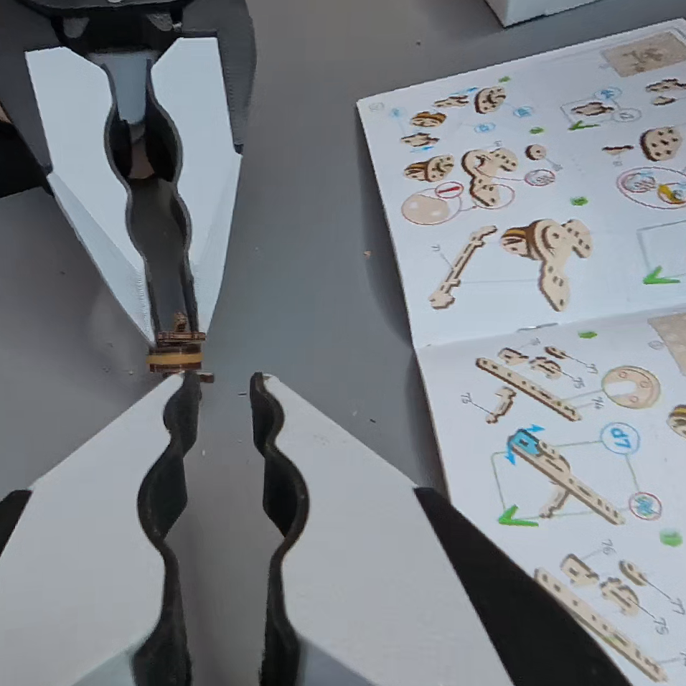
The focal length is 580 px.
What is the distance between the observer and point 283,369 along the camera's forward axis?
0.220 metres

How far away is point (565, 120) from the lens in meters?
0.272

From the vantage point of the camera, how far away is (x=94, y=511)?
81 millimetres

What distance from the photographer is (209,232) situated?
0.198 meters

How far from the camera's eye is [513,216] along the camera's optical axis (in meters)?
0.237

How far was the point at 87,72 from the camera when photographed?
194 millimetres

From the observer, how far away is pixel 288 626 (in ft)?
0.222

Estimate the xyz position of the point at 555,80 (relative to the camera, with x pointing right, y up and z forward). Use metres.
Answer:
(0.087, 0.110, 0.294)

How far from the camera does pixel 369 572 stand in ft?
0.256

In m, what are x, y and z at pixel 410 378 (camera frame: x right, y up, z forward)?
(0.022, -0.015, 0.213)

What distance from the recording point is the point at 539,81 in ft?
0.971
